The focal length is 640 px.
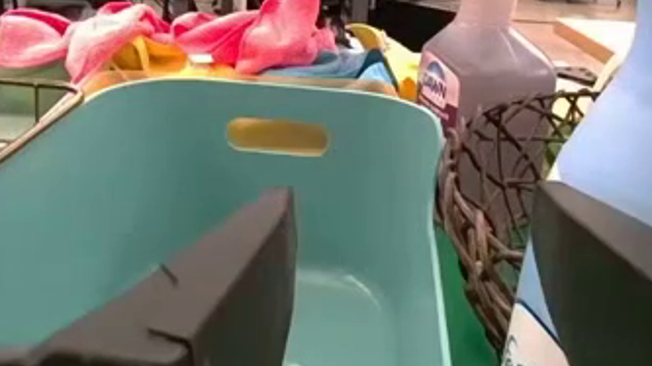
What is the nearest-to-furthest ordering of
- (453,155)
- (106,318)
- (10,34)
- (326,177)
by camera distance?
(106,318) < (453,155) < (326,177) < (10,34)

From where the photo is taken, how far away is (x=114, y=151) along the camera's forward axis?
34.8cm

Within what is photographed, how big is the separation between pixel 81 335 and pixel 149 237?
0.33 meters

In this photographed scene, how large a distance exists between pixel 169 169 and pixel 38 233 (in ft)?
0.34

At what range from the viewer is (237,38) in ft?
2.04

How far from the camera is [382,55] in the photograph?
61.7 cm

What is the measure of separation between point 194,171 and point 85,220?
0.08 m

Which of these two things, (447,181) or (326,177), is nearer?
(447,181)

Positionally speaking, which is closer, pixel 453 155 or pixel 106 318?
pixel 106 318

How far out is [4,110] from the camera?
61.9 cm

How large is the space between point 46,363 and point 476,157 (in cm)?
36.8

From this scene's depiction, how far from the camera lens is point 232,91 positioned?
37.0 cm

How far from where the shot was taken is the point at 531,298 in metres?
0.15

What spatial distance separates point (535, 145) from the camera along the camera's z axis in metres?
0.42

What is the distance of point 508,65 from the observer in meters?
0.43

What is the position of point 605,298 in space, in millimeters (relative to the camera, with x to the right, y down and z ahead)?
(36, 15, 81)

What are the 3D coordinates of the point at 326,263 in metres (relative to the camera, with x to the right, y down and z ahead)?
(0.000, 0.049, 0.407)

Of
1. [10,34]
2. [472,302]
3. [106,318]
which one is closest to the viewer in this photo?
[106,318]

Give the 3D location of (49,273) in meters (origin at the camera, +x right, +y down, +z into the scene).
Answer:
(-0.124, 0.040, 0.295)

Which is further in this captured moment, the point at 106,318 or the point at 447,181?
the point at 447,181

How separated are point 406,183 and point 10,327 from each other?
0.20 metres

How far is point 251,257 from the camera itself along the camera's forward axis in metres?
0.08
